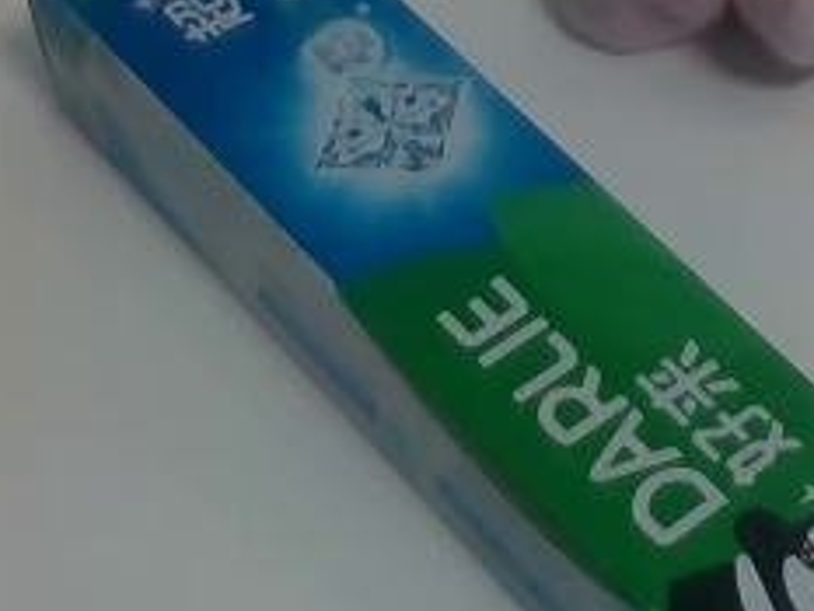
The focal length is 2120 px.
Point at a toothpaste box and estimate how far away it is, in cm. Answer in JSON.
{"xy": [738, 563], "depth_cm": 37.2}
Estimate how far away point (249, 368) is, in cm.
44.3
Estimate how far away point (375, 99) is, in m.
0.431
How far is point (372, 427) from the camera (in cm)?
42.4
